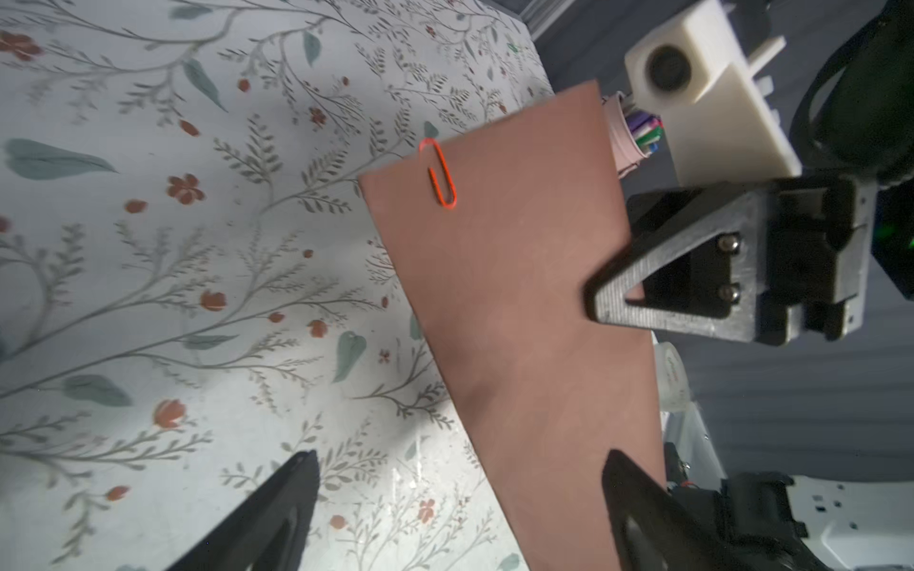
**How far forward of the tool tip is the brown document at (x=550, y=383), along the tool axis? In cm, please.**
4.8 cm

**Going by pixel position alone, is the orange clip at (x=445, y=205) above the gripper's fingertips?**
Yes

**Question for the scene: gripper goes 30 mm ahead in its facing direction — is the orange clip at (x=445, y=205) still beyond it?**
Yes

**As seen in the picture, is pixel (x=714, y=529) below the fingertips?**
Yes

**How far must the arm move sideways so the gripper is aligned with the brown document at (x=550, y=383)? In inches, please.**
Right by 1.7 in

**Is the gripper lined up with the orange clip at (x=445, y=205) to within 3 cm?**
No

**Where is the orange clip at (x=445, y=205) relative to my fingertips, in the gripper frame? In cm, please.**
Left by 0.4 cm, up by 5.9 cm, forward by 5.6 cm

